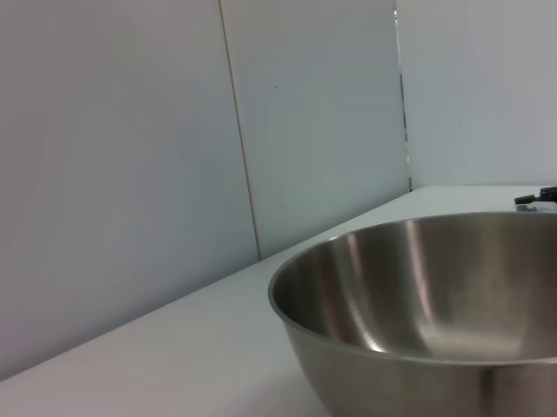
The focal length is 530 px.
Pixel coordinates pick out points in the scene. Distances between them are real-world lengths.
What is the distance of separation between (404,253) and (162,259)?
28.0cm

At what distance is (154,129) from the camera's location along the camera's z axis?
0.550 m

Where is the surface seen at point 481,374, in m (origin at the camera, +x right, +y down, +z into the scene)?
(0.072, 0.057, 0.185)

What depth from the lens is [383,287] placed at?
384 mm

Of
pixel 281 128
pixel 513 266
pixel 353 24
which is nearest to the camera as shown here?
pixel 513 266

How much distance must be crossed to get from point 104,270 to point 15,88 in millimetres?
185

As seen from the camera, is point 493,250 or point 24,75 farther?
point 24,75

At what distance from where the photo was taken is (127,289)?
0.542 meters

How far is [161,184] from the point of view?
0.561 meters

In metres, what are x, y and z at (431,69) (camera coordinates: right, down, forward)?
(0.250, -0.224, 0.841)

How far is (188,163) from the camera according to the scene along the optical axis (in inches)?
22.99

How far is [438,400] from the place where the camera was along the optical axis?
0.195 m

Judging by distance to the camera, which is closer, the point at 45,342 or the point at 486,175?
the point at 45,342

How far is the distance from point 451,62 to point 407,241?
523 mm

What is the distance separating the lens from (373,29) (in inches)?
31.87

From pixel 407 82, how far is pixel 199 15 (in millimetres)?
420

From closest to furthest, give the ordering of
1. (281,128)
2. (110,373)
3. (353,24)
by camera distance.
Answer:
1. (110,373)
2. (281,128)
3. (353,24)

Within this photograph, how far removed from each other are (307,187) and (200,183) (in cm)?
18.4

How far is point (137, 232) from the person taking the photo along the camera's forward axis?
21.47 inches

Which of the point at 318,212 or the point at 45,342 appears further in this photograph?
the point at 318,212

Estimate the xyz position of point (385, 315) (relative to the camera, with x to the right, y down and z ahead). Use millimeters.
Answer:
(80, 75, 380)

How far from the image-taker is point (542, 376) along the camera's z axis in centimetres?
18.1

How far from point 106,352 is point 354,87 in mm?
517
